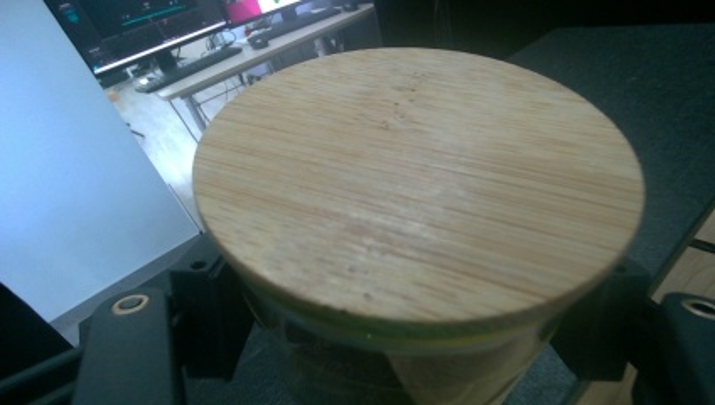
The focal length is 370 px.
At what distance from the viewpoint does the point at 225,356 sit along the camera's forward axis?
7.1 cm

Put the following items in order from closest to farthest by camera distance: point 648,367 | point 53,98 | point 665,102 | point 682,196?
point 648,367 → point 682,196 → point 665,102 → point 53,98

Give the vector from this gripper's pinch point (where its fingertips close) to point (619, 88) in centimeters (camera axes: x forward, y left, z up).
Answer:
(14.6, -17.8, 8.9)

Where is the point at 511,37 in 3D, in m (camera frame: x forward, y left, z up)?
(1.378, -0.584, 0.625)

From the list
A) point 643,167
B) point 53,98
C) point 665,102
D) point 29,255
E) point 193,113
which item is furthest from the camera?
point 193,113

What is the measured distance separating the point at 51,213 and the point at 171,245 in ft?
1.554

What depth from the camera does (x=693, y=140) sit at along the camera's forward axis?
19.4 centimetres

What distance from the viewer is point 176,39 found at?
60.97 inches

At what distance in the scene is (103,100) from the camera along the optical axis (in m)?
1.361

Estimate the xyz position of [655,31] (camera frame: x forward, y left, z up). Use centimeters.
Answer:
(32.4, -26.5, 15.3)

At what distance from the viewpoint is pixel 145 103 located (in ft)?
11.490

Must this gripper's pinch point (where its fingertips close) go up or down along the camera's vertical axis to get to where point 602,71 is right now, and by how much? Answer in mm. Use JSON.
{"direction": "up", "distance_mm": 112}

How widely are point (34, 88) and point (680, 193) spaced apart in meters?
1.663

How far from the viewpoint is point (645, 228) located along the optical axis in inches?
6.19

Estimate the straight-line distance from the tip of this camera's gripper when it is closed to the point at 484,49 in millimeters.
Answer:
1577

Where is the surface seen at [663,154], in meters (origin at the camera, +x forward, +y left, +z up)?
(0.193, -0.162, 0.026)

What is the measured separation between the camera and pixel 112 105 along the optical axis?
1385 mm

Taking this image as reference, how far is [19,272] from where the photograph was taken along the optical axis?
135.0cm

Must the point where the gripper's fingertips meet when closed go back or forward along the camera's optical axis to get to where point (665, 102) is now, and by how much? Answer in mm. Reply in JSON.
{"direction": "forward", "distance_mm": 118}

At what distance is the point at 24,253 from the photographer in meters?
1.343

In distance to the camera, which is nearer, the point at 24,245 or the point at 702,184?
the point at 702,184

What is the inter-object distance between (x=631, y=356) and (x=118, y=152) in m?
1.713

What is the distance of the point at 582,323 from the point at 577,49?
354 millimetres

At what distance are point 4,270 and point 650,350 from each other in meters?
1.845

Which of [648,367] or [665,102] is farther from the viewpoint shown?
[665,102]

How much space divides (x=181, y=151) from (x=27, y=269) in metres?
1.739

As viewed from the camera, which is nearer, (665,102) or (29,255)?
(665,102)
